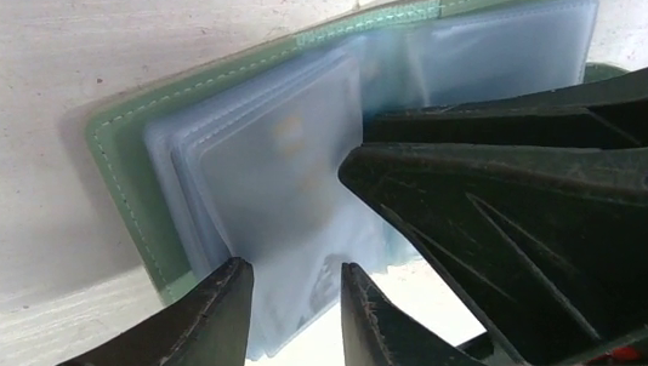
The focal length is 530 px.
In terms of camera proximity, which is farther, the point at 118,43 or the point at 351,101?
the point at 351,101

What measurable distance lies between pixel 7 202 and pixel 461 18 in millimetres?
132

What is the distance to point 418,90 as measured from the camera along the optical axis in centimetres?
16.4

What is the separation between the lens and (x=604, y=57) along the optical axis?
225 millimetres

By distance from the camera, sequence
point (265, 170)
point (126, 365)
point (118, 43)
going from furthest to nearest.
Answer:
point (265, 170) → point (118, 43) → point (126, 365)

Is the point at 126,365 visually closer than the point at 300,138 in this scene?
Yes

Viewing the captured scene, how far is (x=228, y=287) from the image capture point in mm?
117

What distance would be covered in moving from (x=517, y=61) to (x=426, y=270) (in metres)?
0.10

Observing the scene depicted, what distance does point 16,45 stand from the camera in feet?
0.35

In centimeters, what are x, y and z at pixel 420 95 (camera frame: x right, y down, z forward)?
(3.0, -2.7, 16.5)

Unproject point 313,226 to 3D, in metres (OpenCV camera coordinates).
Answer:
(-0.003, 0.014, 0.165)

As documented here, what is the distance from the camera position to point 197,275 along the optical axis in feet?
0.48

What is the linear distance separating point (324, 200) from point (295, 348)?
0.267 ft

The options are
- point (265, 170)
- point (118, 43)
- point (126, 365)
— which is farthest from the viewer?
point (265, 170)

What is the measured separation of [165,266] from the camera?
5.91 inches

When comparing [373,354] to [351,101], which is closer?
[373,354]

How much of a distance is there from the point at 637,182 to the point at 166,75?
0.11m

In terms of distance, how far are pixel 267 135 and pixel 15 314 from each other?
0.275 ft

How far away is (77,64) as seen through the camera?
4.53 inches

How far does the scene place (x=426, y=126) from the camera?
0.513 ft

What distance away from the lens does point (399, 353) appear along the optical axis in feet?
0.26

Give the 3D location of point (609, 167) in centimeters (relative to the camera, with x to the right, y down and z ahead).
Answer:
(6.1, -0.3, 11.4)
